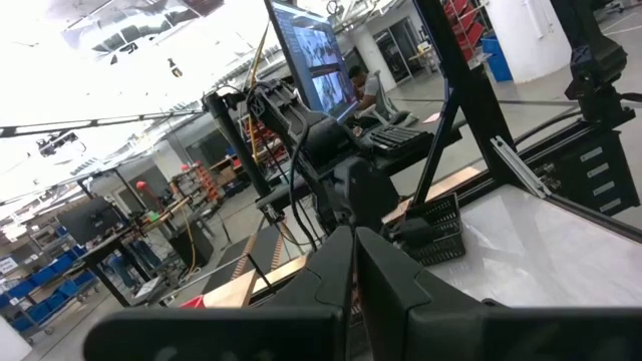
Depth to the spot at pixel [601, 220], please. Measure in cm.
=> The range from the camera to the spot at pixel [601, 220] is 47.4 cm.
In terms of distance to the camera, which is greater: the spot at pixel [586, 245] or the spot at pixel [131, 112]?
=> Of the spot at pixel [586, 245] and the spot at pixel [131, 112], the one farther from the camera is the spot at pixel [131, 112].
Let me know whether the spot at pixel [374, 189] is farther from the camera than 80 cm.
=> nope
